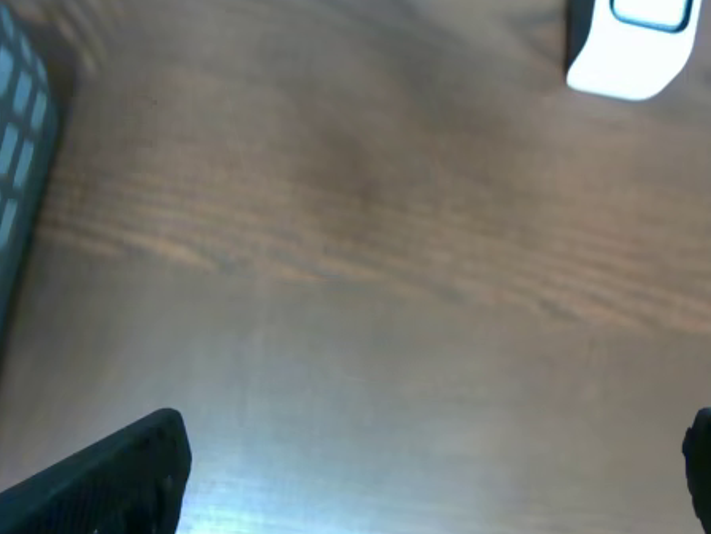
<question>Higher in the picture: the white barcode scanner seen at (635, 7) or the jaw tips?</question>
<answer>The white barcode scanner seen at (635, 7)</answer>
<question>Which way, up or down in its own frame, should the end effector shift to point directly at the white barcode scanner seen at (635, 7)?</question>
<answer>Up</answer>
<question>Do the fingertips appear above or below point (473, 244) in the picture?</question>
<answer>Below</answer>
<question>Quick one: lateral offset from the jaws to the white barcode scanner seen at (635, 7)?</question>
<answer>15.7 centimeters to the right</answer>
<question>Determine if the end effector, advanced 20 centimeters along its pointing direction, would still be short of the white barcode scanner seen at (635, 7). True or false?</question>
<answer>True</answer>
